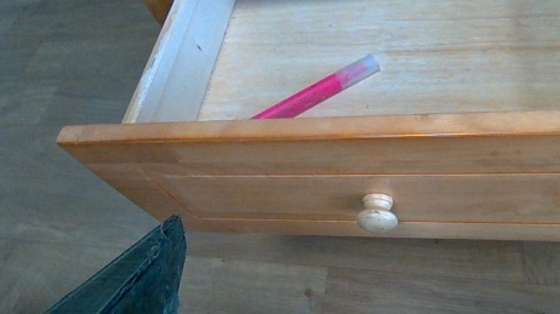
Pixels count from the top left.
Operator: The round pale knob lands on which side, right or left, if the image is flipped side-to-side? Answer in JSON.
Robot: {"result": "left"}
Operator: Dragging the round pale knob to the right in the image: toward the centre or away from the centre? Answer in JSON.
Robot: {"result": "away from the centre"}
